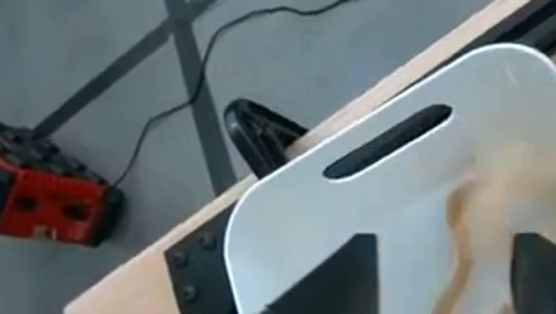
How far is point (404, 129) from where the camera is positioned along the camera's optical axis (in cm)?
22.0

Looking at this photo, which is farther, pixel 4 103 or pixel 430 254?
pixel 4 103

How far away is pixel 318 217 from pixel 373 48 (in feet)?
3.792

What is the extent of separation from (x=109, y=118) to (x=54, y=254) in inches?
16.55

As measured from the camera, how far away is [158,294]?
361 mm

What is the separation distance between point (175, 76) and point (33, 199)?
47.8cm

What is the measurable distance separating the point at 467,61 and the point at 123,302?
0.270 metres

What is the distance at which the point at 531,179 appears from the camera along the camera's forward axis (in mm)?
213

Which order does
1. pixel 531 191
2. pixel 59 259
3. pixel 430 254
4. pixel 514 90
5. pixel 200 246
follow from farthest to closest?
pixel 59 259 > pixel 200 246 > pixel 430 254 > pixel 531 191 > pixel 514 90

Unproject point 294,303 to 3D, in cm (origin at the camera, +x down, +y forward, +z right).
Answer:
(1.9, 7.7, 0.2)

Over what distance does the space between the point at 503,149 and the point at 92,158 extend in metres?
1.765

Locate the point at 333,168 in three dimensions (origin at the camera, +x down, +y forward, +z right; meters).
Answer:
(0.004, 0.231, 0.022)

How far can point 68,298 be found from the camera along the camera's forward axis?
5.818 feet

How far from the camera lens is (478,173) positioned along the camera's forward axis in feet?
0.758

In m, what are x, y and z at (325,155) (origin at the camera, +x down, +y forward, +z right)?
(-0.001, 0.221, 0.018)

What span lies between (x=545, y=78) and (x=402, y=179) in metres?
0.075

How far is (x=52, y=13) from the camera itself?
2199 millimetres

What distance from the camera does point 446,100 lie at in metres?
0.200

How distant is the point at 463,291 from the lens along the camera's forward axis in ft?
0.768

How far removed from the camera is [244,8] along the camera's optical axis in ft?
5.350

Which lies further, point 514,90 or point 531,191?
point 531,191

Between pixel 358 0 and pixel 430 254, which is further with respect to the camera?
pixel 358 0

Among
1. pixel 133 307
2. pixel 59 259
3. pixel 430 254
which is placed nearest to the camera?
pixel 430 254
